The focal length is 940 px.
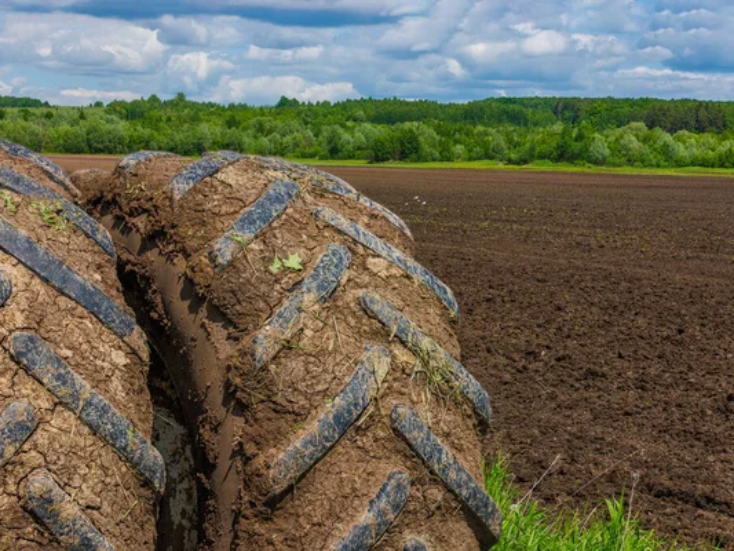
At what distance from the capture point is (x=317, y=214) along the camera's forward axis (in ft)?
7.89

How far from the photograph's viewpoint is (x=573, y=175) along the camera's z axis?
41.7m

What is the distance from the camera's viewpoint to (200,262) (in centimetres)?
228

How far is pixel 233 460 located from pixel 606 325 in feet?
25.9

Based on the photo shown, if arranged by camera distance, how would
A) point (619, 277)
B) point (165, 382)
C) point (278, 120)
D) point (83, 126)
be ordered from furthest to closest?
point (278, 120) → point (83, 126) → point (619, 277) → point (165, 382)

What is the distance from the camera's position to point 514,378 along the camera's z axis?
777 centimetres

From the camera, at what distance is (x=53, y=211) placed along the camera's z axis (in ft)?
7.23

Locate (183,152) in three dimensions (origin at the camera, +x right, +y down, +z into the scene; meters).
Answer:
(-11.27, -7.58, 58.23)

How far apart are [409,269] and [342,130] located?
6562 centimetres

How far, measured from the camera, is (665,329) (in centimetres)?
939

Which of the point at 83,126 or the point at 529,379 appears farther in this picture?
the point at 83,126

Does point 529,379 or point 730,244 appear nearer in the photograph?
point 529,379

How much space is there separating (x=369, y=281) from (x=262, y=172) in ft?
1.42

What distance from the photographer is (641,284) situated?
11.9 meters

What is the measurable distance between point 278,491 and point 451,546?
0.45 meters

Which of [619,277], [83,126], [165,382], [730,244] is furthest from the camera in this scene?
[83,126]

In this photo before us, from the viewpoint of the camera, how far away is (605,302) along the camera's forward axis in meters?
10.6

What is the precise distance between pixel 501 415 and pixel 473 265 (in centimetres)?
649

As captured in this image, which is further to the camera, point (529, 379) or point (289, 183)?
point (529, 379)

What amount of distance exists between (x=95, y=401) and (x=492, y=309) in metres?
8.50

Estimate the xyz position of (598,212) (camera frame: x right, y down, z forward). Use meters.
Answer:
(5.41, -1.47, 22.06)

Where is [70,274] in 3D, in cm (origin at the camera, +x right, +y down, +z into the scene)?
(-64, 0, 206)

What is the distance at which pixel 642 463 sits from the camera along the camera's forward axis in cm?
606
